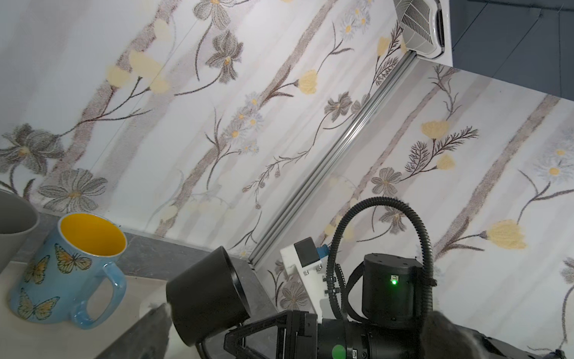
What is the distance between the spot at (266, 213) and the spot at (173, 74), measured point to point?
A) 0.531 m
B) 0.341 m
A)

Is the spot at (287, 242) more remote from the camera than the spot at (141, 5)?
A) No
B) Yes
B)

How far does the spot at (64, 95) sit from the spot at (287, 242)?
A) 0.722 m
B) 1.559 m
A)

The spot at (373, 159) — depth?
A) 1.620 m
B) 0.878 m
B)

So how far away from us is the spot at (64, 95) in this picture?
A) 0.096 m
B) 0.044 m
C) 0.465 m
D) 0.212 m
C)

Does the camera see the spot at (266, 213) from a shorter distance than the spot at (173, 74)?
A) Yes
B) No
B)

